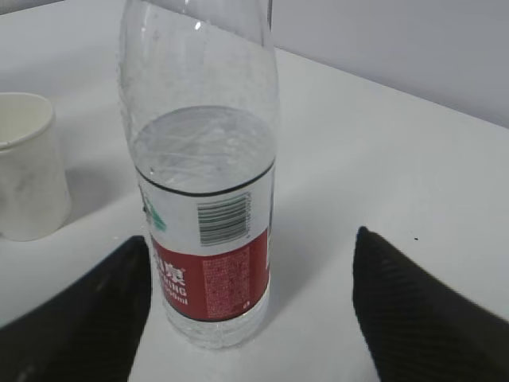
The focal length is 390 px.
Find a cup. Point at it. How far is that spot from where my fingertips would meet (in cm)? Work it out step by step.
Where the fingertips would meet: pixel (252, 258), depth ≈ 12.1 cm
Cup: pixel (34, 194), depth ≈ 26.4 cm
Ahead = object depth - fingertip depth = 26.4 - 12.1 = 14.3 cm
Right of the fingertips ≈ -14.8 cm
Down from the fingertips ≈ -1.3 cm
Total distance = √(ahead² + right² + down²) = √(14.3² + (-14.8)² + (-1.3)²) = 20.6 cm
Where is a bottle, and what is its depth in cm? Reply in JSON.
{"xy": [216, 259], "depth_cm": 17.1}
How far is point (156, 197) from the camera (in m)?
0.156
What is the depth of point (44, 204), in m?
0.275
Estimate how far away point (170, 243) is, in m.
0.169
